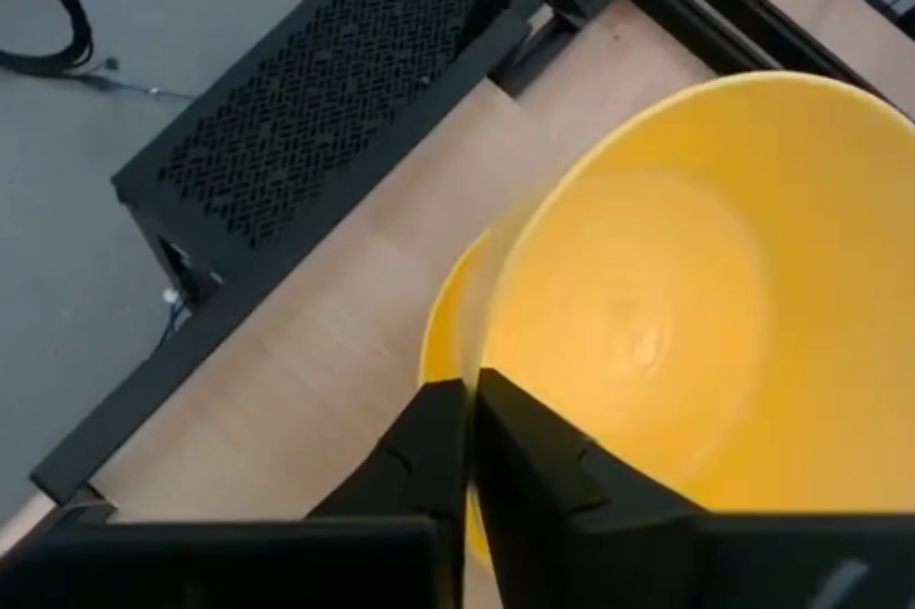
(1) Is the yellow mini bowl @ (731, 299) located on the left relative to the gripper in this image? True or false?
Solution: false
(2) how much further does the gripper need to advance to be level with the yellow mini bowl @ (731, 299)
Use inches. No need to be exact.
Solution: 2 in
